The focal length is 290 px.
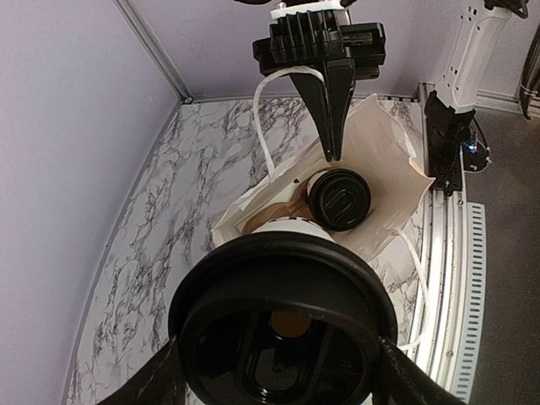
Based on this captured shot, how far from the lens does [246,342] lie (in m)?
0.090

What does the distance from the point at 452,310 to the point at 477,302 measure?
49 millimetres

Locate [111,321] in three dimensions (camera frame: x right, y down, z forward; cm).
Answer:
(-38.1, 26.4, 55.3)

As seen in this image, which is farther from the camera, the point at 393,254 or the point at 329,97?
the point at 393,254

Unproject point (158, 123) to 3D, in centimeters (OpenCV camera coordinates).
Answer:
(-36.2, -26.2, 80.6)

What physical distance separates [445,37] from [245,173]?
1.841 ft

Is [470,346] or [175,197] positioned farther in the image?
[175,197]

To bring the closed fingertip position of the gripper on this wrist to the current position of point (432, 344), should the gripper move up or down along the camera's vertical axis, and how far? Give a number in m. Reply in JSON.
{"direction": "down", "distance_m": 0.166}

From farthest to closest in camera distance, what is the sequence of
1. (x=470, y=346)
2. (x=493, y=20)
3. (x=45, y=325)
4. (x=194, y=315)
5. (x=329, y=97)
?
(x=45, y=325), (x=470, y=346), (x=493, y=20), (x=329, y=97), (x=194, y=315)

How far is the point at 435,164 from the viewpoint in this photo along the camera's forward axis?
502mm

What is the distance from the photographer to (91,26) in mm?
511

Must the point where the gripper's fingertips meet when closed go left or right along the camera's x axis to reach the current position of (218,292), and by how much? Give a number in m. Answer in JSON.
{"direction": "left", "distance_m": 0.018}

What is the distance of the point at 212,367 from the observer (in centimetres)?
8.8

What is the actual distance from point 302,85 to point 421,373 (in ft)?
0.608

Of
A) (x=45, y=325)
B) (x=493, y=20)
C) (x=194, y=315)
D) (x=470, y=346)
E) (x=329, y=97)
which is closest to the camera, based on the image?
(x=194, y=315)

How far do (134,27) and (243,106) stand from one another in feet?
1.336

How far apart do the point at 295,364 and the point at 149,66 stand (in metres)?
0.886

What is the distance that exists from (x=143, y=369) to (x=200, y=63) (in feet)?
2.824

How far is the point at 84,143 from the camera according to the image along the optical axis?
0.580 meters

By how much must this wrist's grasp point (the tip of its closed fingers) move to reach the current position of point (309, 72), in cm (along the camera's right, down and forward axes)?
(2.3, -14.7, 8.9)

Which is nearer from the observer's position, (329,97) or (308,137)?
(329,97)

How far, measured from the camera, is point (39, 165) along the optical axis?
1.554 ft

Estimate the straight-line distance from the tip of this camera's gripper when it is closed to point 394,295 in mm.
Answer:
399

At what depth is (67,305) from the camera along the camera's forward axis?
555 millimetres

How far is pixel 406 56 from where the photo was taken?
561mm

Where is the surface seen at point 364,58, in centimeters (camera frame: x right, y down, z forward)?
(7.1, -11.8, 19.6)

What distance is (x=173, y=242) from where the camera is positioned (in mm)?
602
